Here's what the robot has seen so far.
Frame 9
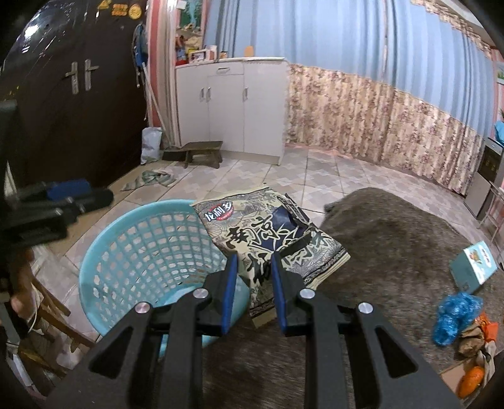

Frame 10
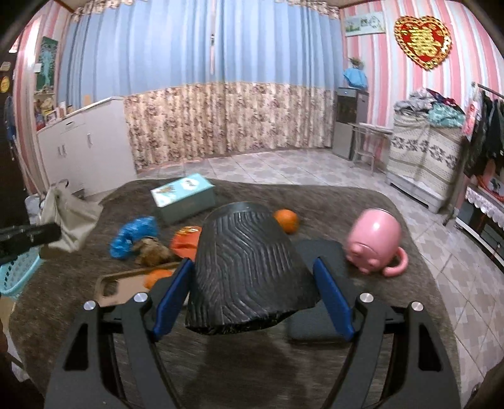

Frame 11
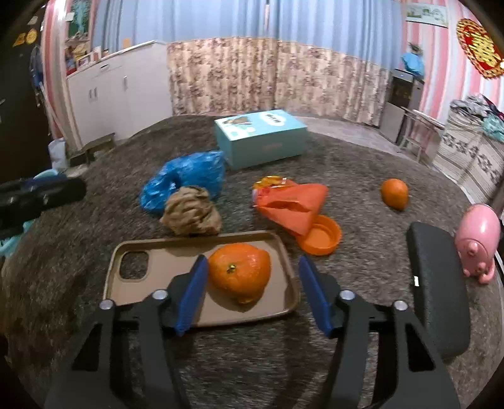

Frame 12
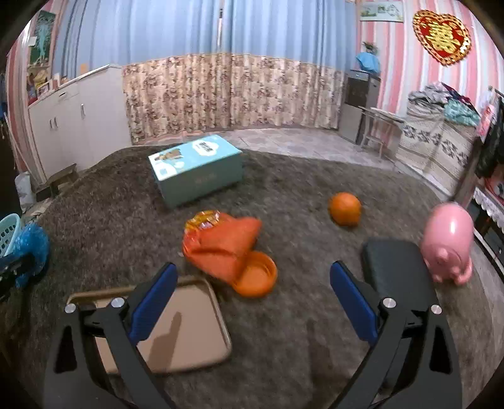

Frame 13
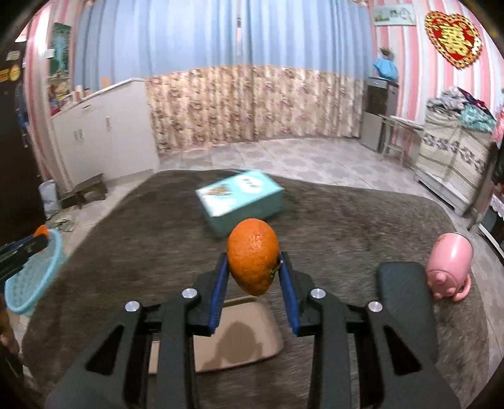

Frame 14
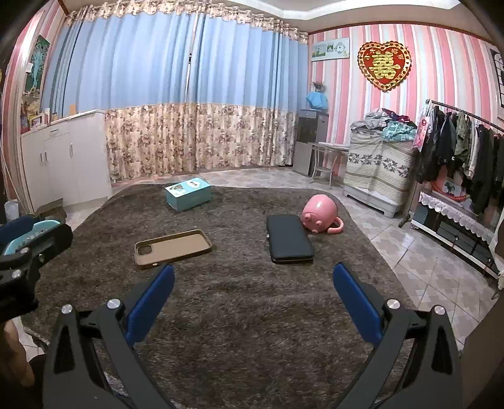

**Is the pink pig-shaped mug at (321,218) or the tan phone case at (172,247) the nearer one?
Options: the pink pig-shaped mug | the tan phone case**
the tan phone case

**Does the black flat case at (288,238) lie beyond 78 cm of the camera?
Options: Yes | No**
No

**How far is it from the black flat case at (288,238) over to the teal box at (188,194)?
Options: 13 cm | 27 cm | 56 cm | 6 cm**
27 cm

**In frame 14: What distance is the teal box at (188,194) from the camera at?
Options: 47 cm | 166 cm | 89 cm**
47 cm

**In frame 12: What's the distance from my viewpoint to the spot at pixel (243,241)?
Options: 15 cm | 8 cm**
15 cm

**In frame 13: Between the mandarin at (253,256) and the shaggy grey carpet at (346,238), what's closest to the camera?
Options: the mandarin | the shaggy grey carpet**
the mandarin

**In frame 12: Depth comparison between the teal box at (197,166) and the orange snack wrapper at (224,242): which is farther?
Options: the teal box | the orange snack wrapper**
the teal box

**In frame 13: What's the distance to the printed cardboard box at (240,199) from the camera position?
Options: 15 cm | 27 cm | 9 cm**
27 cm

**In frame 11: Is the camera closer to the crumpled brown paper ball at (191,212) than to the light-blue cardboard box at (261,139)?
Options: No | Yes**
Yes

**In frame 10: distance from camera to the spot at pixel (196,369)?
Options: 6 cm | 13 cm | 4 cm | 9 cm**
13 cm

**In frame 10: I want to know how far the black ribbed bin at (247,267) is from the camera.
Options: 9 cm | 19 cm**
9 cm

